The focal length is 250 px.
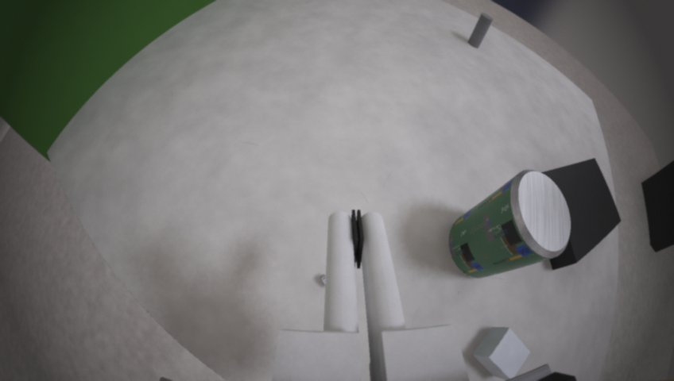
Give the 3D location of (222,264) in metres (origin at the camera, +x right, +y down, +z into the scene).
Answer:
(-0.109, 0.071, 0.218)

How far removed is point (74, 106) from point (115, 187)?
0.886 ft

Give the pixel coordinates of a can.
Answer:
(512,227)

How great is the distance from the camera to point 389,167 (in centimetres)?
27.8

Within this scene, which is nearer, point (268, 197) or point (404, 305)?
point (404, 305)

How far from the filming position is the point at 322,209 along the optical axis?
25.1 centimetres

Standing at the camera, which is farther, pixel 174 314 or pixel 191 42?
pixel 191 42

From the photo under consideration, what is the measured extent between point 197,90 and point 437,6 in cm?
61.5

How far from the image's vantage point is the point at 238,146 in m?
0.274

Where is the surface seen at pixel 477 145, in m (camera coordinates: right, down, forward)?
(0.192, -0.061, 0.306)

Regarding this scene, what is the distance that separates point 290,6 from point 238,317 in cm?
55.9

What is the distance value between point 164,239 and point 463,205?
333mm

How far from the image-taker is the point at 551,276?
23.3 cm

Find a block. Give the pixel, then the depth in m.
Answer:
(501, 352), 0.169 m

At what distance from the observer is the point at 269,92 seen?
1.030ft

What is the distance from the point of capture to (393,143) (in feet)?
0.961

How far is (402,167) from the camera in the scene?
0.916 feet

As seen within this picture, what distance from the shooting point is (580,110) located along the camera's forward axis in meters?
0.410

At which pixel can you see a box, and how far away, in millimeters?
[584, 209], 230 millimeters

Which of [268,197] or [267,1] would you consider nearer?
[268,197]

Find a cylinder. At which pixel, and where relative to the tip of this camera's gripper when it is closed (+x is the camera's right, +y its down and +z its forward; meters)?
(480,30), offset (0.288, -0.346, 0.274)
